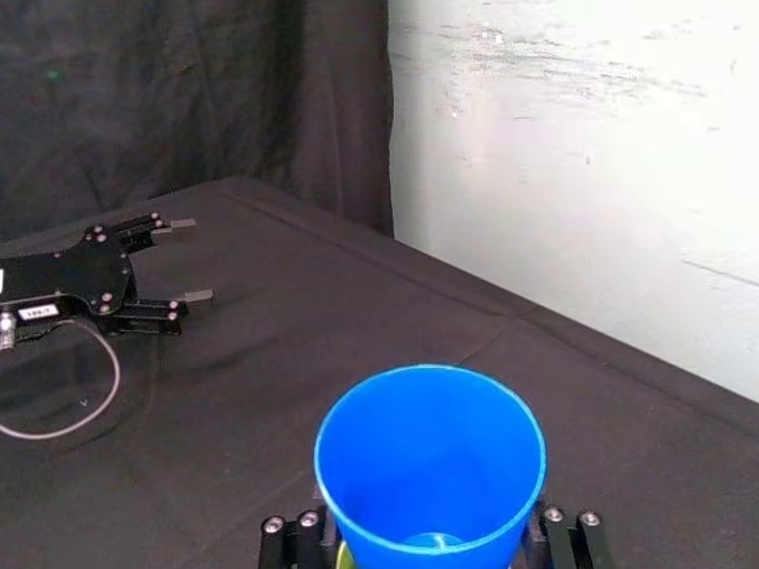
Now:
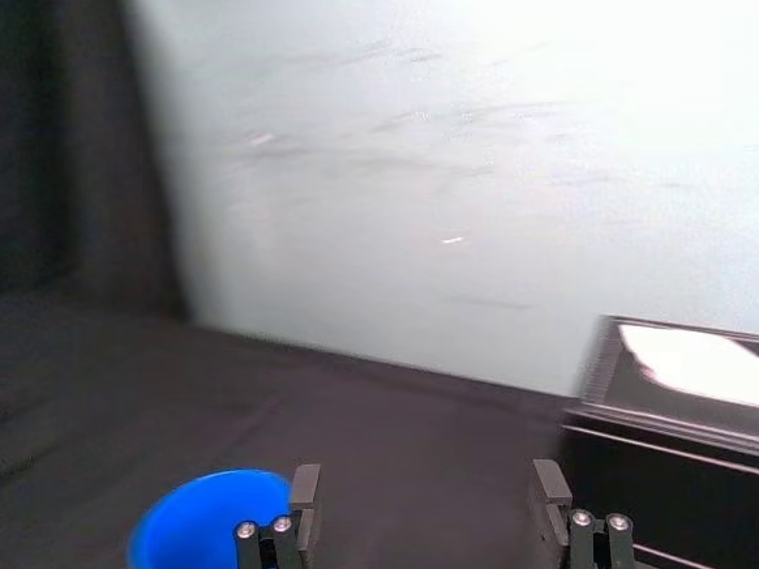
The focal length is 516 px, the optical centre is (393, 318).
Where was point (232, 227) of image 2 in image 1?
[447, 136]
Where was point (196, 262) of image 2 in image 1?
[402, 168]
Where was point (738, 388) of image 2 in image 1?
out of view
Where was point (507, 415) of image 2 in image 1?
out of view
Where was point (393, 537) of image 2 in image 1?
hidden
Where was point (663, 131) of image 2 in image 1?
out of view
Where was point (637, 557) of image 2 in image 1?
out of view
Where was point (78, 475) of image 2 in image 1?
[273, 384]
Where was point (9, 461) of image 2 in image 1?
[219, 351]
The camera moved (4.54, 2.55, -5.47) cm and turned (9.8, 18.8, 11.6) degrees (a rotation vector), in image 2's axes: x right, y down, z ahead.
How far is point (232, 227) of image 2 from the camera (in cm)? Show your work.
Same point in image 1: (447, 136)
Lens distortion: small
Without the rotation = (447, 136) rotated by (-9.8, -18.8, -11.6) degrees = (249, 237)
Parallax in x = 249 - 232 = 17 px
Pixels from centre = 249 - 393 = -144 px
Depth = (focal length * move right - pixels from centre * move ahead) / parallax = (516 * 4.54 - (-144) * (-5.47)) / 17 = (2342.64 - 787.68) / 17 = 1554.96 / 17 = 91.5 cm
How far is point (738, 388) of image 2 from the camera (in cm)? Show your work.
Same point in image 1: out of view, so can't triangulate
Depth by eye: about 27.5 cm
